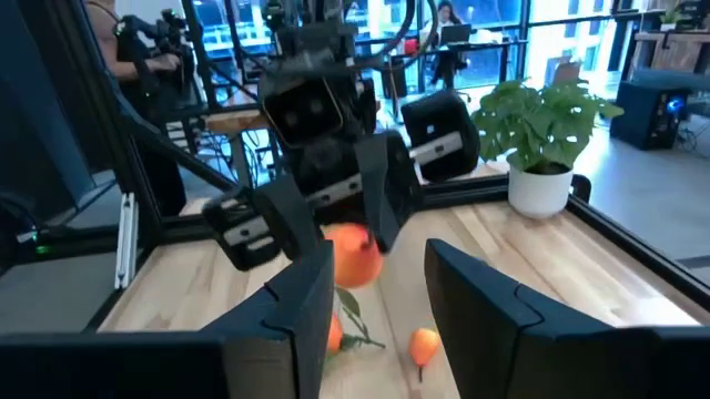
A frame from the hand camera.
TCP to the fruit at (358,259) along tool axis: 5 centimetres.
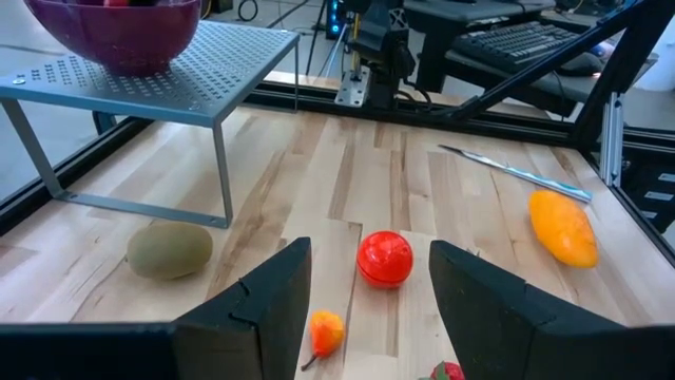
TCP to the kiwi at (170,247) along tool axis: 17 centimetres.
